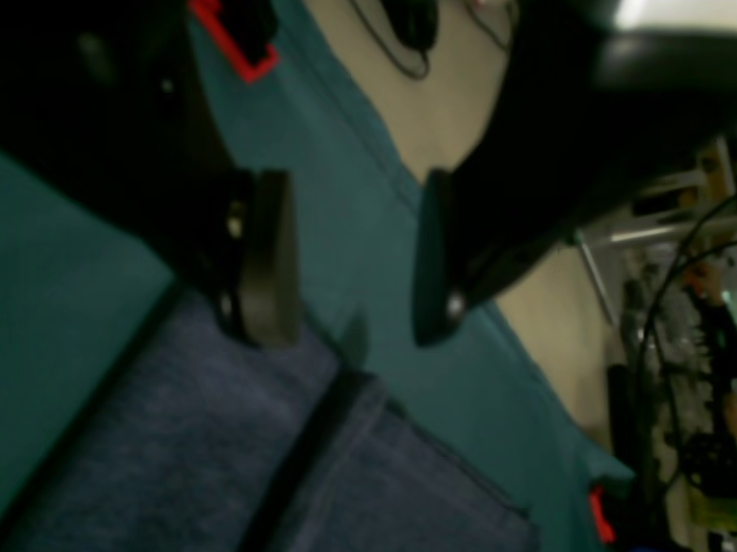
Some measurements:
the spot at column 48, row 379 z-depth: 5.6 inches
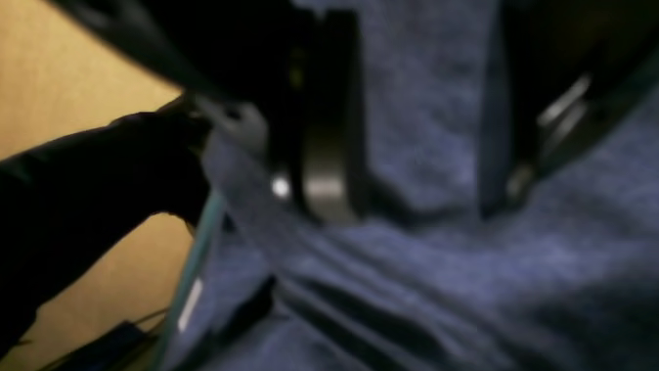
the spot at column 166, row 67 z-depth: 2.9 inches
